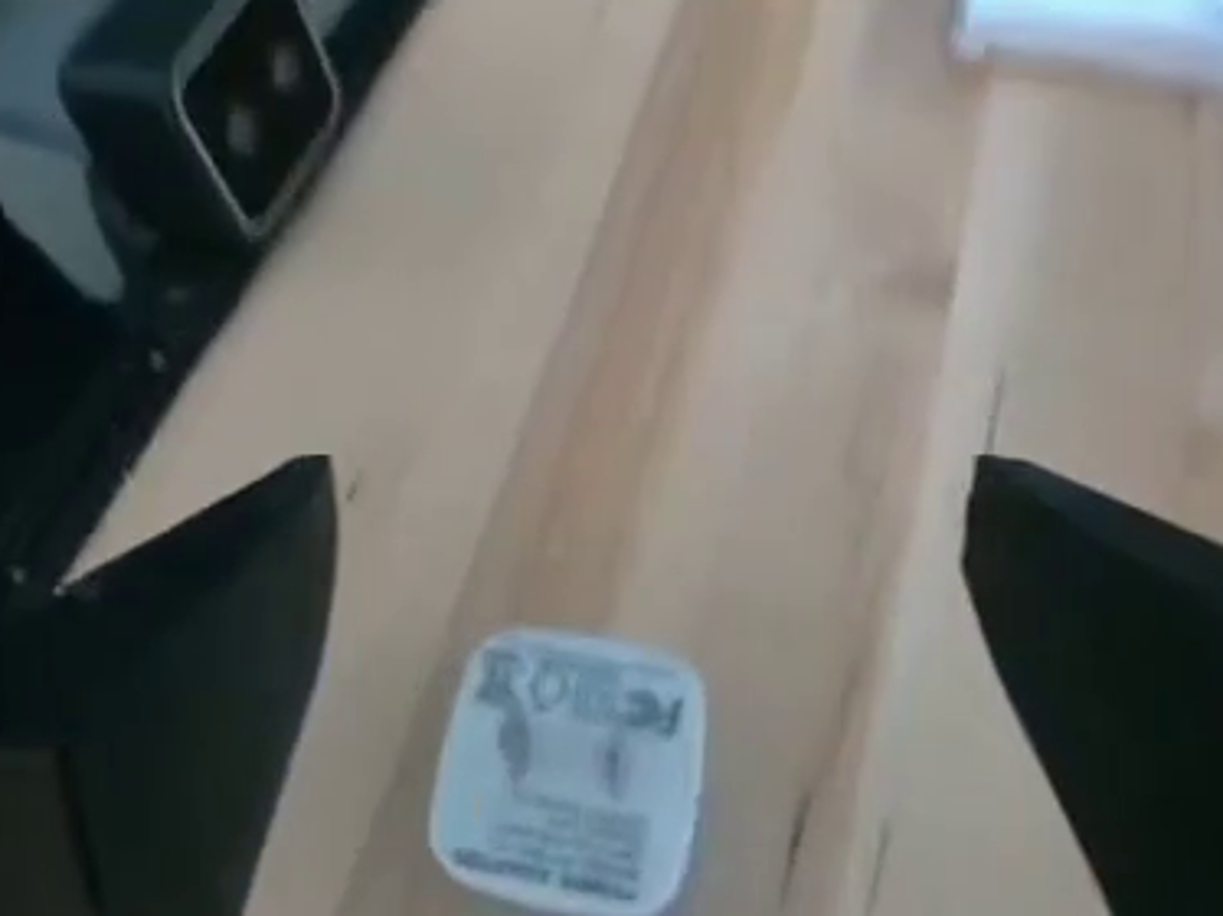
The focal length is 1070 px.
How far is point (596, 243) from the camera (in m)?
0.230
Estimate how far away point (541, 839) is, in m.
0.130
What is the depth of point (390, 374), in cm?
21.5
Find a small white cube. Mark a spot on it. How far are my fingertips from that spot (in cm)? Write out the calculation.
Where the fingertips would meet: pixel (676, 512), depth ≈ 10.9 cm
Small white cube: pixel (564, 763), depth ≈ 13.4 cm
Forward = object depth - fingertip depth = 13.4 - 10.9 = 2.5 cm
Right of the fingertips ≈ -1.2 cm
Down from the fingertips ≈ 3.6 cm
Straight-line distance = sqrt(forward^2 + right^2 + down^2) = sqrt(2.5^2 + (-1.2)^2 + 3.6^2) = 4.5 cm
